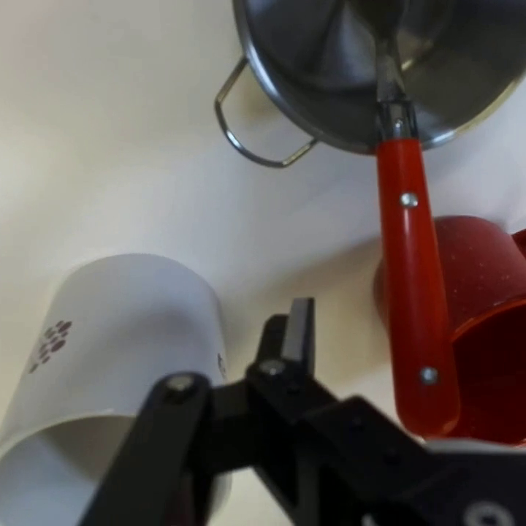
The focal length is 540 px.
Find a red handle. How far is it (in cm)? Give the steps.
Location: (419, 326)
Opposite edges: (386, 291), (443, 284)
Size in the image = √((443 - 386)² + (291 - 284)²) = 57 px
True size ≈ 1.5 cm
Depth = focal length × true size / size in the image = 540 × 1.5 / 57 = 14.2 cm
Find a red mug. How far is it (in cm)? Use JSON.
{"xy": [524, 397], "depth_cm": 25.6}
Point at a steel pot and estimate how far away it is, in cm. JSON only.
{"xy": [319, 63], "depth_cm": 21.6}
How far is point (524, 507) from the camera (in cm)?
8.3
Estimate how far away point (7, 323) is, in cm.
25.0
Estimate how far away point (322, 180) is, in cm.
24.4
